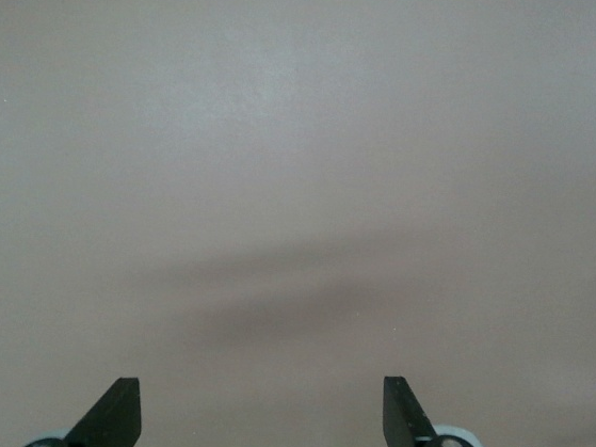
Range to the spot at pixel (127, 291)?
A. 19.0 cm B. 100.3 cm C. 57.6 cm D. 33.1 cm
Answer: C
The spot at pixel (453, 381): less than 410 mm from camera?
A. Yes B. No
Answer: B
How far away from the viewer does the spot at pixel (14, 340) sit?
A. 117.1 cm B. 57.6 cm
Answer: B
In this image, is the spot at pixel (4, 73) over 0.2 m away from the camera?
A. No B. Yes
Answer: B
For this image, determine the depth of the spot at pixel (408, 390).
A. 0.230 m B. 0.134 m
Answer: B
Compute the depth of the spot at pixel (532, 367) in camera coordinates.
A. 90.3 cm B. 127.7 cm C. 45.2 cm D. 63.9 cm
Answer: D
